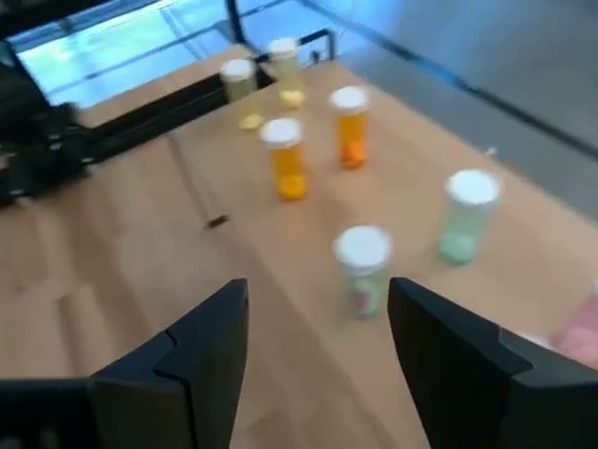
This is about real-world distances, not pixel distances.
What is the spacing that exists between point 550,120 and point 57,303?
1.993 meters

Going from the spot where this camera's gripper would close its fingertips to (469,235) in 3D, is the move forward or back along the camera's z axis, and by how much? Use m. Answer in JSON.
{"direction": "forward", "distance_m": 0.133}

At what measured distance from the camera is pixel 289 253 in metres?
0.285

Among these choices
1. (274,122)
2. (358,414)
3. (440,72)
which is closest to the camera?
(274,122)

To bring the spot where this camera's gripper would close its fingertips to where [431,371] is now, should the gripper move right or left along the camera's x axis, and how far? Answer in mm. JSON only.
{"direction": "right", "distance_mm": 20}

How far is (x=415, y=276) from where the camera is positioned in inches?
10.44

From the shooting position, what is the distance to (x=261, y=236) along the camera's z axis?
299mm

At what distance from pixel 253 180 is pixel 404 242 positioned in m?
0.134

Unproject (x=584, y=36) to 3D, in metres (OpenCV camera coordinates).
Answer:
(1.513, -0.993, 2.155)

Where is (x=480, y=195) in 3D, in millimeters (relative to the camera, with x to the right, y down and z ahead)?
(97, -16, 219)

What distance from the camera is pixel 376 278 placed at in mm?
216

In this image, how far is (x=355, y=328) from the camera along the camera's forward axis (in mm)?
245

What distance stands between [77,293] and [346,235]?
0.388m

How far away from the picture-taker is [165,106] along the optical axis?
67.8 centimetres

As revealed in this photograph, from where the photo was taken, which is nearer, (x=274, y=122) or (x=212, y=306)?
(x=212, y=306)

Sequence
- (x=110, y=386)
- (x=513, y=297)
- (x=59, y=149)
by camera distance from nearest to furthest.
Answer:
(x=110, y=386) → (x=513, y=297) → (x=59, y=149)

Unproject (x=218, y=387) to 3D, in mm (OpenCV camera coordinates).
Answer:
(-15, 30, 73)

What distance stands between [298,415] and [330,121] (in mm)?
266

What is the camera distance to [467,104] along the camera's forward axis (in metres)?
1.922

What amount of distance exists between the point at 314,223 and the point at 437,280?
9.4 cm

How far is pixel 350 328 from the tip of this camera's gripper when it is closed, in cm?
14.5

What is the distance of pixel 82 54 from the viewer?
110.75 inches

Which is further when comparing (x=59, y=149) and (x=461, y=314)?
(x=59, y=149)

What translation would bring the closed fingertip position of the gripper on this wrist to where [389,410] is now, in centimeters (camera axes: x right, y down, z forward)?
(5.1, 10.1, 15.1)

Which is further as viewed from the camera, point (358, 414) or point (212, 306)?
point (358, 414)

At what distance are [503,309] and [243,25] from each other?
2917 millimetres

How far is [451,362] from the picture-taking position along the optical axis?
0.246ft
